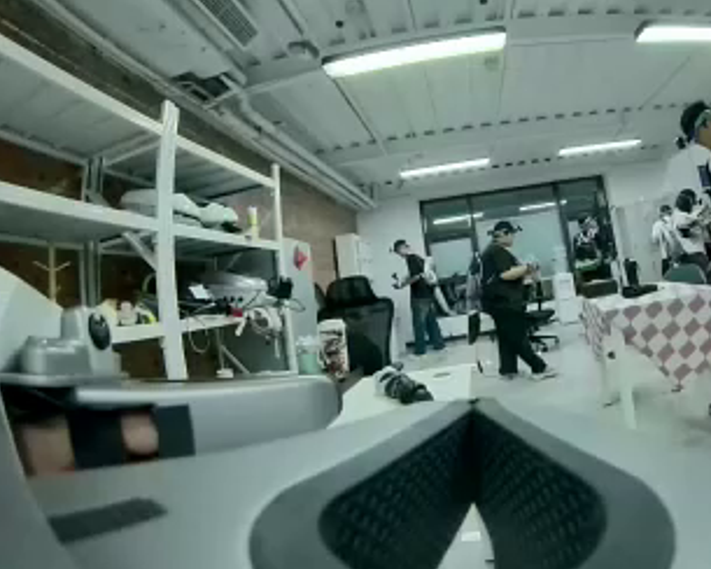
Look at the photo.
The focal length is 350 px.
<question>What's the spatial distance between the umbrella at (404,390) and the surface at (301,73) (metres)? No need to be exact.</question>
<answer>approximately 2.4m</answer>
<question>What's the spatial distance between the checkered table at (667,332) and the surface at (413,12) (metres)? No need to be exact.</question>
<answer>approximately 2.5m</answer>
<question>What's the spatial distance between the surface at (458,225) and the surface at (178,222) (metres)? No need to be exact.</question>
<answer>approximately 3.9m</answer>
